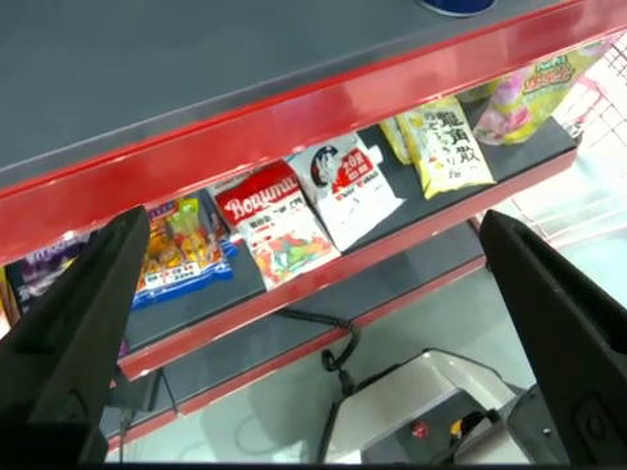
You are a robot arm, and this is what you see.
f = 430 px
Can you tell how far the surface at (592, 235) is from the camera?
A) 128 cm
B) 221 cm
A) 128 cm

Given the surface at (222, 227) and the surface at (605, 222), return the one closer to the camera.
A) the surface at (222, 227)
B) the surface at (605, 222)
A) the surface at (222, 227)

the depth at the surface at (213, 238)?
A) 156 cm
B) 61 cm
C) 97 cm
D) 38 cm
B) 61 cm

How far is the surface at (7, 280) from me, looking through this camera?
A) 35 cm
B) 142 cm
C) 56 cm
D) 89 cm
C) 56 cm

Tell me how far into the scene the surface at (622, 316) sits, measured from the camera.
A) 21 cm
B) 14 cm
C) 9 cm
D) 32 cm
C) 9 cm

Now find how far the surface at (533, 77) is from the surface at (213, 238).
A) 105 cm
B) 54 cm
C) 203 cm
B) 54 cm

